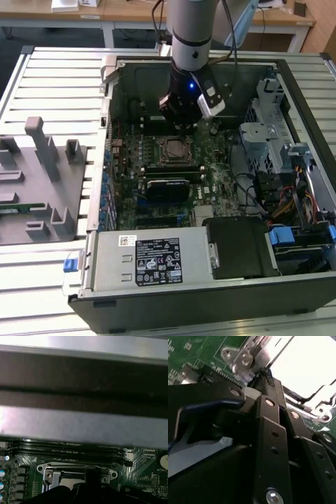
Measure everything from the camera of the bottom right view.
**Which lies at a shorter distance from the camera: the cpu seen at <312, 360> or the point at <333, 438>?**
The point at <333, 438>

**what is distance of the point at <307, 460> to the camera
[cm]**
Approximately 9.3 cm

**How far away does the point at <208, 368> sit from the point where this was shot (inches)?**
Approximately 6.5 in

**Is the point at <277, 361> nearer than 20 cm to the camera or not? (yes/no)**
Yes

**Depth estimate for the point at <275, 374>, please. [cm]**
Approximately 16.1 cm

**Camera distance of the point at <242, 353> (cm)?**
Approximately 15.6 cm

